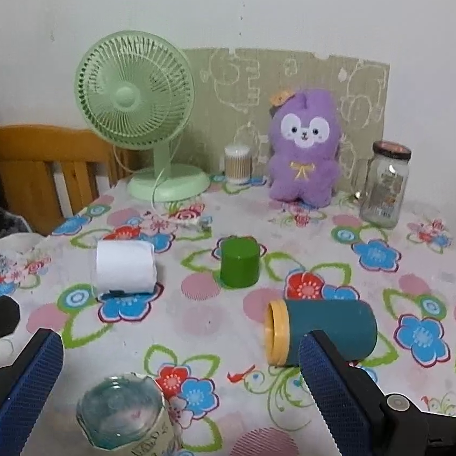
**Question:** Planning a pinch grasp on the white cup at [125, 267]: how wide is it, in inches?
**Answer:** Approx. 2.9 inches

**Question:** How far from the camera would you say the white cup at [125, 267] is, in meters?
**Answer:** Approx. 0.379 meters

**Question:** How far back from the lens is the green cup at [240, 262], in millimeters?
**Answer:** Approx. 391 millimeters

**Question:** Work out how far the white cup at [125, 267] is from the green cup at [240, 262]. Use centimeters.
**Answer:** Approx. 13.5 centimeters

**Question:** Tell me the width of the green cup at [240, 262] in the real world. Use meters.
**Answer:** Approx. 0.049 meters

